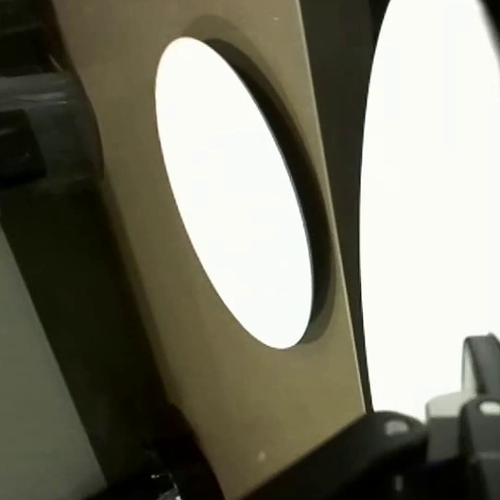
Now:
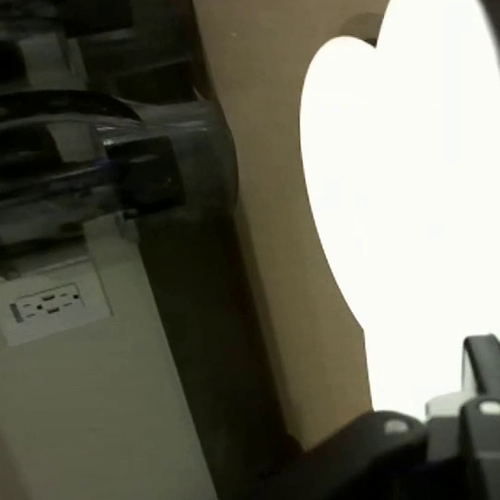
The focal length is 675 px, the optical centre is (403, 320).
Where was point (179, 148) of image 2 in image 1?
[36, 122]
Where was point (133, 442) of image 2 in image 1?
[6, 418]
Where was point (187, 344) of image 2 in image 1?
[59, 318]
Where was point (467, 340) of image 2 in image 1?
moved
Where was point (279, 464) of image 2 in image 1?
[163, 432]
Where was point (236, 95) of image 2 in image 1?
[94, 69]
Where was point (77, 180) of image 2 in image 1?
out of view
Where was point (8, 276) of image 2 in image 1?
out of view
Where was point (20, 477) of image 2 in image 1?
out of view
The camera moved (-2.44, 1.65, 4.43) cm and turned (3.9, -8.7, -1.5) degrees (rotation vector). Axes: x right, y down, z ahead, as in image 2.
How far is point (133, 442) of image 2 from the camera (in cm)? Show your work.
Match in image 1: (6, 418)
Lens distortion: small
With the camera's turn undone = (6, 418) rotated by (-3.9, 8.7, 1.5) degrees = (127, 448)
Shift in x = 127 − 133 = -6 px, too small to triangulate
Depth by eye ≈ 90.6 cm
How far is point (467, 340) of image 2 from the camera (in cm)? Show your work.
Match in image 1: it moved, so can't triangulate
Depth by eye ≈ 16.6 cm
